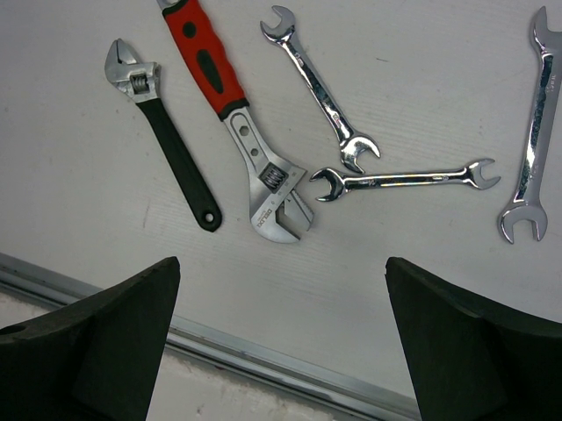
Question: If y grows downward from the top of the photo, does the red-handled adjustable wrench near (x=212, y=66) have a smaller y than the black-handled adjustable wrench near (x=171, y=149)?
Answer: Yes

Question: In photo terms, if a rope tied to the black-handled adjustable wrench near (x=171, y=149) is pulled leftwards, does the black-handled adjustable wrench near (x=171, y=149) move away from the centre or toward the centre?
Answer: Away from the centre

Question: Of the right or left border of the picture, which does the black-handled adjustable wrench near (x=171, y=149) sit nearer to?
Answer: Left

